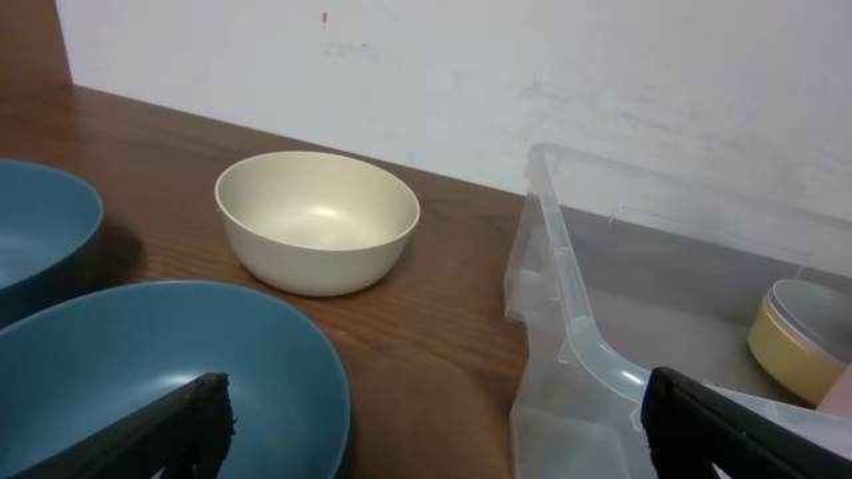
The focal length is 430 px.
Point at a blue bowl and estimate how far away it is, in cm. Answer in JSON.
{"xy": [104, 351], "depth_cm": 24.1}
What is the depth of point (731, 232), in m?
0.397
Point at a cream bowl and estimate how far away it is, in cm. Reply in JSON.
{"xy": [321, 213], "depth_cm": 43.8}
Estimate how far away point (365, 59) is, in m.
0.543
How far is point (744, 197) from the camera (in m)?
0.382
